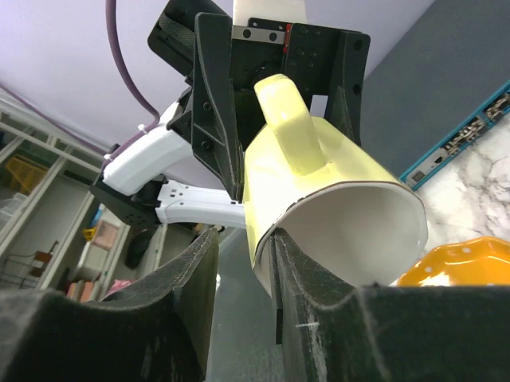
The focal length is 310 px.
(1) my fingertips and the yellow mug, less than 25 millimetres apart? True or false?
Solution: False
